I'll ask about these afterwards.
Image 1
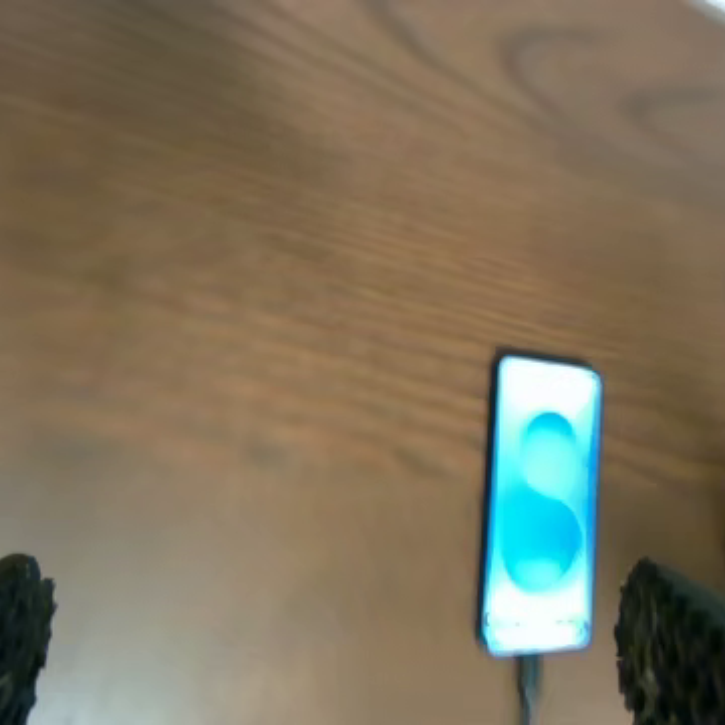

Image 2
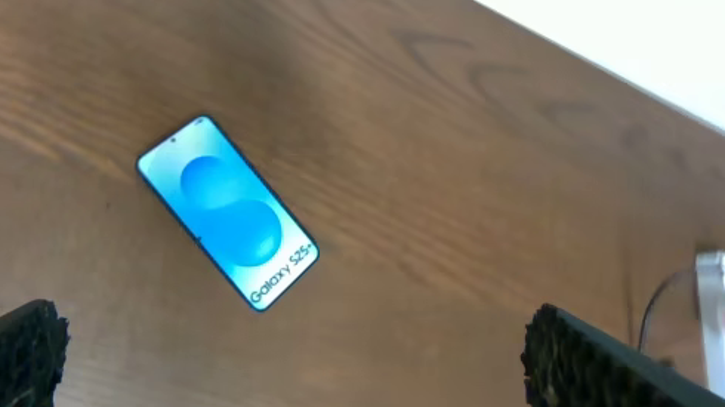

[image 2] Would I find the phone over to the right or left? Left.
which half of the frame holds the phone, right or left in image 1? Right.
